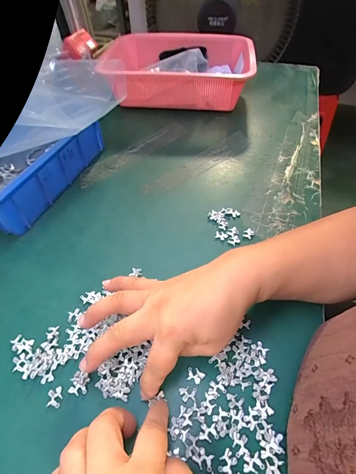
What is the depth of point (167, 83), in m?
0.52
